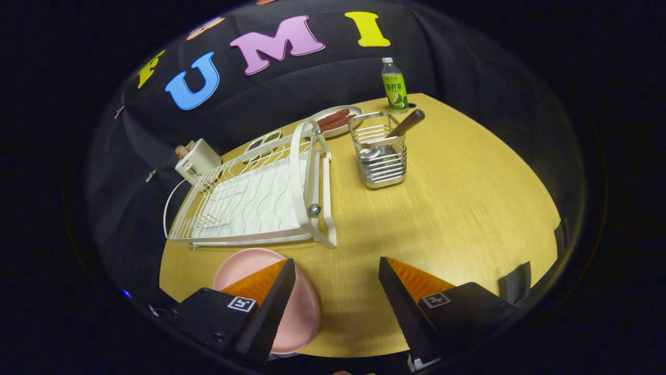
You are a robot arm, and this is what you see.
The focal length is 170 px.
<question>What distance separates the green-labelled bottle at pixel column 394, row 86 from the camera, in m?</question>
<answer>0.349 m.</answer>
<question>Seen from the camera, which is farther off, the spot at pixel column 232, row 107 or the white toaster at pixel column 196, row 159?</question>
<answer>The spot at pixel column 232, row 107.</answer>
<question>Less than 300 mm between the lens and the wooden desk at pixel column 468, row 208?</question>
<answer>Yes.</answer>
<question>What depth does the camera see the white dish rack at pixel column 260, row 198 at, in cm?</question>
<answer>34.1 cm.</answer>
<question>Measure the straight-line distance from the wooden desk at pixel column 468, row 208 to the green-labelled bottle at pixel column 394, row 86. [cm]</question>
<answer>39.3 cm.</answer>
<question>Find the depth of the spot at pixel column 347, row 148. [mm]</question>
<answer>372 mm.</answer>
